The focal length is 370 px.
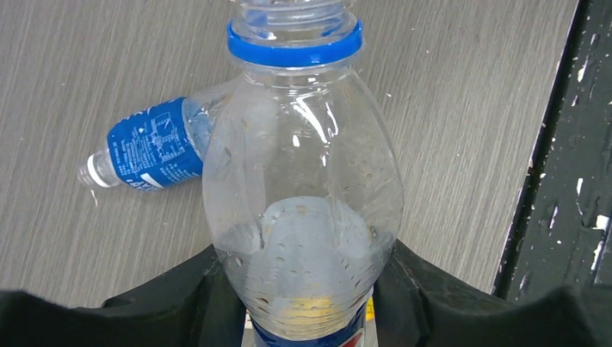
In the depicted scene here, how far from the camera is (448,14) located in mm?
321

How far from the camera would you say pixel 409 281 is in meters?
0.084

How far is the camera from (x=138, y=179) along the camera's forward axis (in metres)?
0.299

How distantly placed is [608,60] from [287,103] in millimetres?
344

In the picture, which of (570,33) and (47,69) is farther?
(47,69)

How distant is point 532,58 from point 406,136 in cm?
12.2

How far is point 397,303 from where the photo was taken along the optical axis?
88 millimetres

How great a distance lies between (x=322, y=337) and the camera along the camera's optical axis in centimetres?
10.3

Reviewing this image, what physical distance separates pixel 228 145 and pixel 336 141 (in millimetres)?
25

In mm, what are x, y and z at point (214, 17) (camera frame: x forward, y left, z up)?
(353, 85, 145)

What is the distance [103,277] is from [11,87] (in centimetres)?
21.4

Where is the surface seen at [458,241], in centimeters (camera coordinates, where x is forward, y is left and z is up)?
(30.9, -12.9, -5.8)

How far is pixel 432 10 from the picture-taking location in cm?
32.3

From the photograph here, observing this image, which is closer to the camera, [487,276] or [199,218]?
[487,276]

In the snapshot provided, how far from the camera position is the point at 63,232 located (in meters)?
0.364

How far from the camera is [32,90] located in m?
0.377

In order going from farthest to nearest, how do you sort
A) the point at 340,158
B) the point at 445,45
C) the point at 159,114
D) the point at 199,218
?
the point at 199,218 > the point at 445,45 > the point at 159,114 > the point at 340,158

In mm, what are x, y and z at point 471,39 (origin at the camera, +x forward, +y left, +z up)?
(317, -141, 115)

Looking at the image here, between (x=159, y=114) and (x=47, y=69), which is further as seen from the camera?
(x=47, y=69)

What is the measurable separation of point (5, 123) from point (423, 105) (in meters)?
0.407

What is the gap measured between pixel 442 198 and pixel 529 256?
0.085 meters

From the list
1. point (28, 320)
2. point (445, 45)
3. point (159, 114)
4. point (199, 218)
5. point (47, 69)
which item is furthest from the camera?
point (47, 69)

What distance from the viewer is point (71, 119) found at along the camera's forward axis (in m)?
0.369
